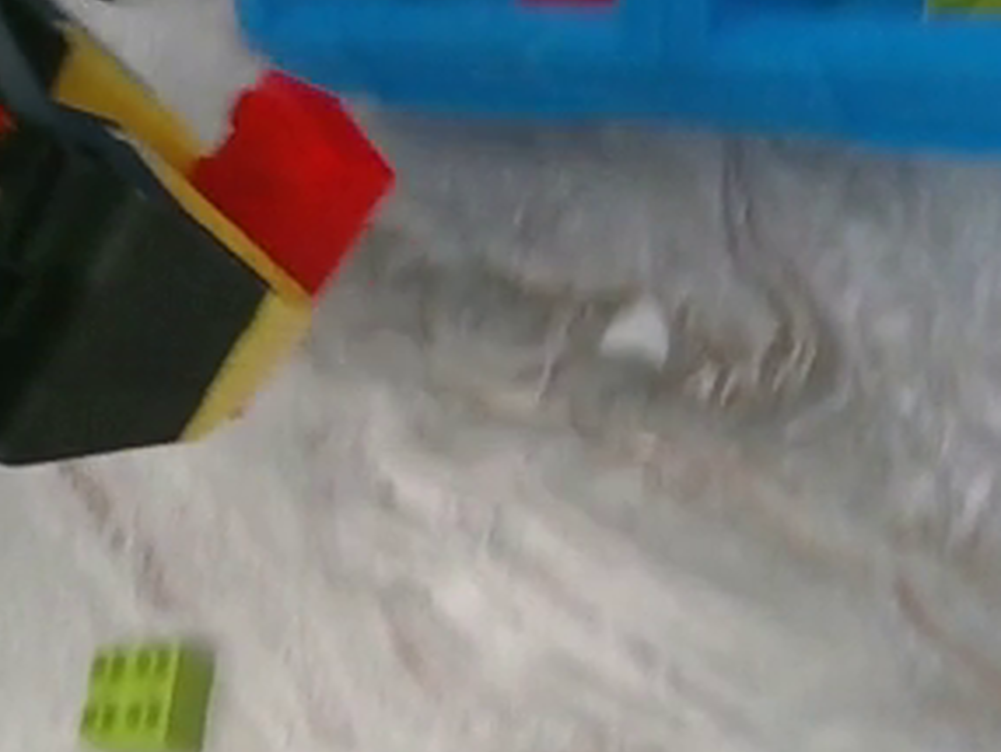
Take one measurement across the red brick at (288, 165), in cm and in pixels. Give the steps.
Real span ≈ 3.4 cm
Opposite edges: (233, 112), (360, 233)
Apparent span = √((360 - 233)² + (233 - 112)²) = 175 px
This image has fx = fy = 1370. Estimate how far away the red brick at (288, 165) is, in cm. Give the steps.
Depth = focal length × real span / apparent span = 1370 × 3.4 / 175 = 26.6 cm
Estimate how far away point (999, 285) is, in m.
0.34
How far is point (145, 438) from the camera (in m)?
0.26
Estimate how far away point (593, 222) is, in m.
0.41
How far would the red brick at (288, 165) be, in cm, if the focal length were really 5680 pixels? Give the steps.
Depth = focal length × real span / apparent span = 5680 × 3.4 / 175 = 110.4 cm
